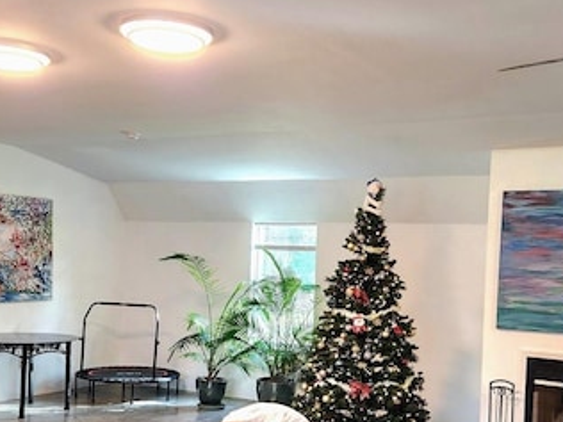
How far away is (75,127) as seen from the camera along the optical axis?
20.5ft

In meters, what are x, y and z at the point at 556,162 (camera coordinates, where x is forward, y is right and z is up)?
(5.55, 2.18, 0.38)

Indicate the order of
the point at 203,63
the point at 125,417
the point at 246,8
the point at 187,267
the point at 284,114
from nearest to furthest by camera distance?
the point at 246,8
the point at 203,63
the point at 284,114
the point at 125,417
the point at 187,267

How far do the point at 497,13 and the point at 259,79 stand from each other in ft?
5.40

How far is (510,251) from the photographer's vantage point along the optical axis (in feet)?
18.6

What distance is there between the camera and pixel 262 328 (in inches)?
303

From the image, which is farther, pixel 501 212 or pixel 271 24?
pixel 501 212

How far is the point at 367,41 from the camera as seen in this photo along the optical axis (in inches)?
138

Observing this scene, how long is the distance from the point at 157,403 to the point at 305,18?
212 inches

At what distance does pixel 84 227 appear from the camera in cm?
836

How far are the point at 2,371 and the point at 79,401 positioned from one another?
840 millimetres

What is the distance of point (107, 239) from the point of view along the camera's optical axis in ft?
28.5

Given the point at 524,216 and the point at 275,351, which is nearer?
the point at 524,216

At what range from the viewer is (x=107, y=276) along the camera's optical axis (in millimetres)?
8694

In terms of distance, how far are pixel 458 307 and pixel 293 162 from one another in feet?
6.94

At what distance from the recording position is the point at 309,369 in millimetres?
5604

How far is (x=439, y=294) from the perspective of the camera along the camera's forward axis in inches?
267

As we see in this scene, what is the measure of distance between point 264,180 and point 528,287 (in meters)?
3.03

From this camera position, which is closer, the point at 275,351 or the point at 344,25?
the point at 344,25

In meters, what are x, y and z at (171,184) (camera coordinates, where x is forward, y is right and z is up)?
(8.07, -1.24, 0.29)

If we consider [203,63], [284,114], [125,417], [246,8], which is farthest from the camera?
[125,417]

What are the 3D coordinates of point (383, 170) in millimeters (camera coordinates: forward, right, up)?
(6619, 963, 376)

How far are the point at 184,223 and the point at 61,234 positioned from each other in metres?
1.40
